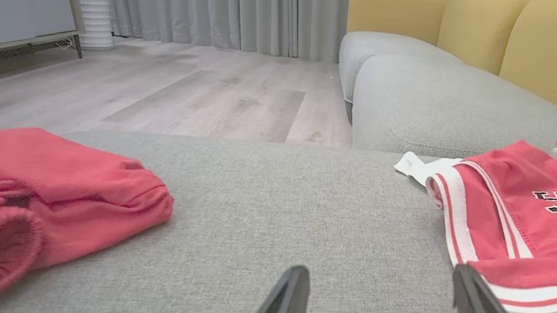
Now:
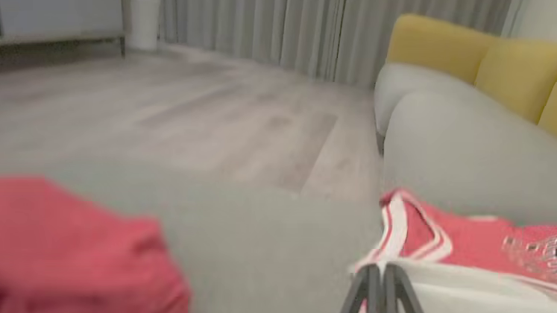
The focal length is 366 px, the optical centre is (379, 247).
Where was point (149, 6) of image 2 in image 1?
[99, 2]
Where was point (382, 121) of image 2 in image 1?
[347, 89]
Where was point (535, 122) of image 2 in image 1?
[496, 73]
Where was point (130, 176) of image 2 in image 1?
[109, 138]
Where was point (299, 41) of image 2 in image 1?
[257, 21]
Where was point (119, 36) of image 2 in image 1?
[73, 36]
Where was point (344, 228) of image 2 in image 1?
[300, 158]
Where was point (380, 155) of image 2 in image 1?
[349, 122]
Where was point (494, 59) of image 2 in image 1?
[452, 15]
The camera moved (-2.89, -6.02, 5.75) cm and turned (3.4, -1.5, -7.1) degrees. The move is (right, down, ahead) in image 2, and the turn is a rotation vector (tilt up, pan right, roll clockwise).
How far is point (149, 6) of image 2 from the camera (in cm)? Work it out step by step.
Same point in image 1: (99, 2)
Lens distortion: too large to triangulate
Depth ≈ 243.9 cm
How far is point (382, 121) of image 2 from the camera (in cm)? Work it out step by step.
Same point in image 1: (347, 89)
Lens distortion: small
Corrected for the turn = (347, 89) rotated by (-3.4, 1.5, 7.1) degrees = (375, 112)
Disparity in y = 112 - 121 = -9 px, too small to triangulate
Depth ≈ 178.9 cm
